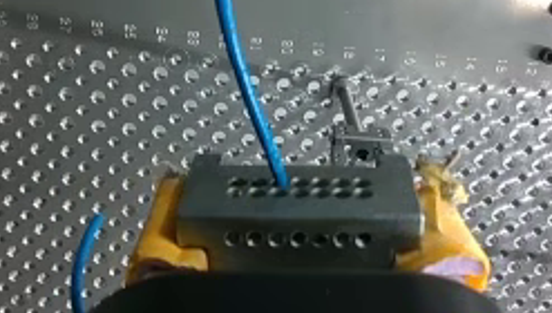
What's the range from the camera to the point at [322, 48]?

Roughly 434 millimetres from the viewpoint.

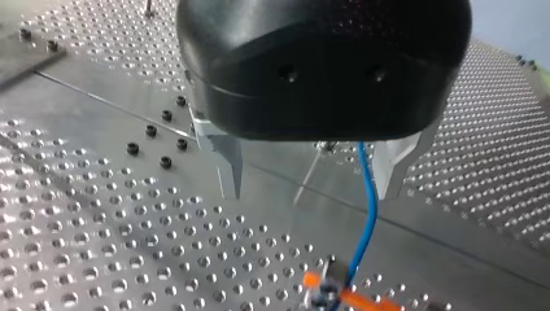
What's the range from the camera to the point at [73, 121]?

Roughly 344 millimetres from the viewpoint.

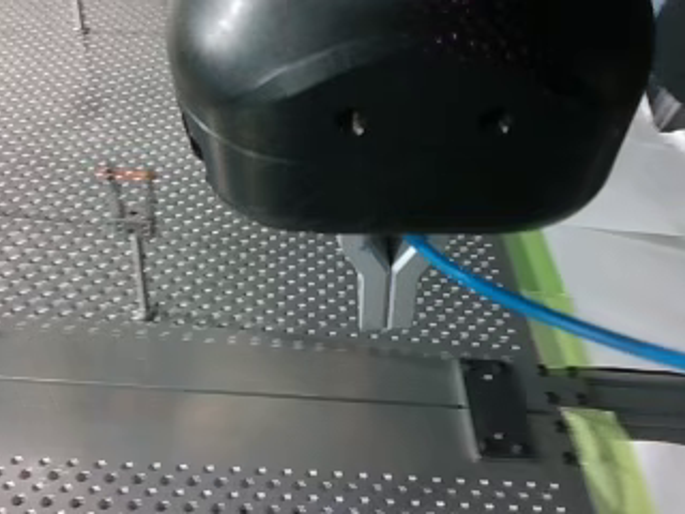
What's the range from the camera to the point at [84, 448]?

Roughly 492 millimetres from the viewpoint.

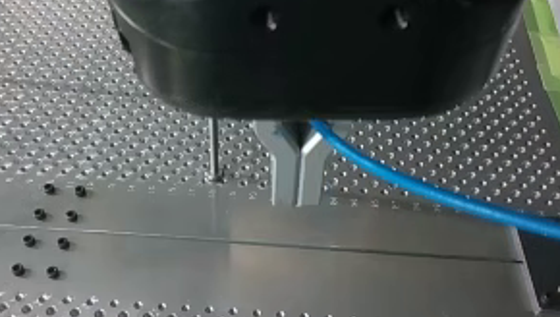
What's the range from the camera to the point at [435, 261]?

Roughly 538 millimetres from the viewpoint.

